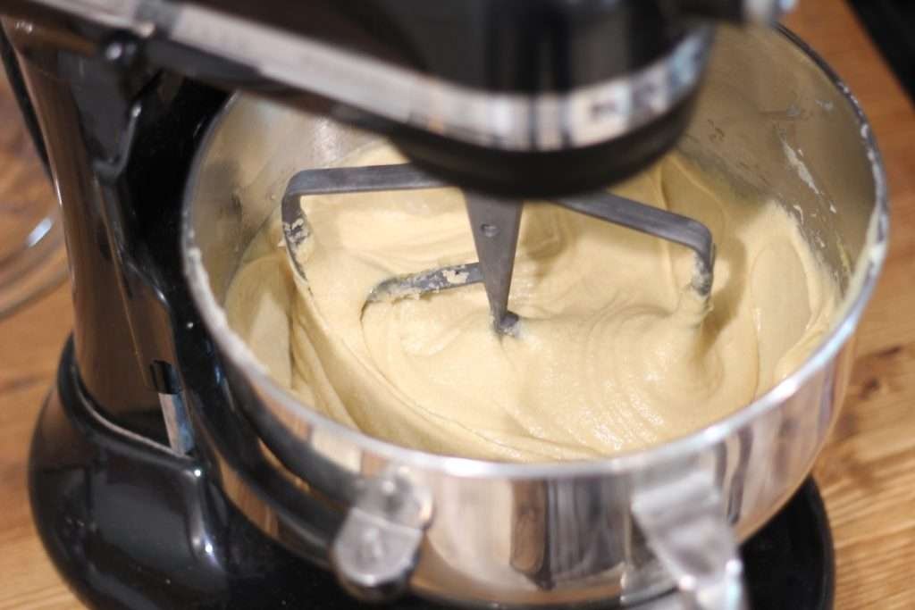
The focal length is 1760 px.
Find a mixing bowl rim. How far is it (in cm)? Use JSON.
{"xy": [555, 469], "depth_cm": 50.5}
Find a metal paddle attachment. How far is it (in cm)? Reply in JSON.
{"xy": [483, 229], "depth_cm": 60.5}
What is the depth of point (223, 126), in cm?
60.4
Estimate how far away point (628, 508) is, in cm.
52.5
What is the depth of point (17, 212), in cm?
86.0
